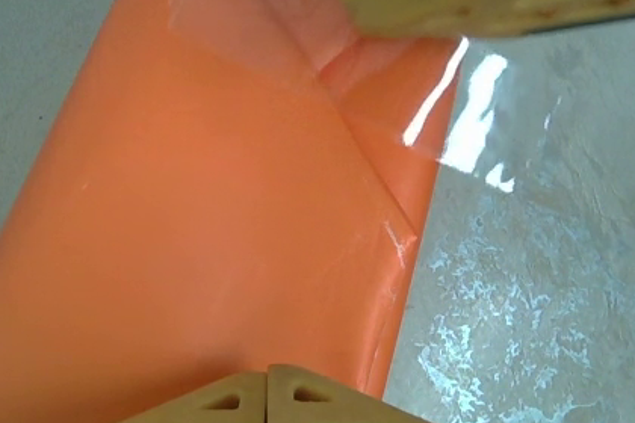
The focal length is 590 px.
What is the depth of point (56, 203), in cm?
9.8
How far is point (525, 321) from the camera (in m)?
0.271
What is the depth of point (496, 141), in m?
0.296
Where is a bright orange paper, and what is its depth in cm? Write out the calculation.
Location: (216, 216)
Edges: (18, 200), (385, 378)
Size in the image = sqrt((385 - 18)^2 + (378 - 200)^2) = 408 px
Physical size ≈ 7.0 cm
Distance = focal length * physical size / size in the image = 590 * 7.0 / 408 = 10.1 cm
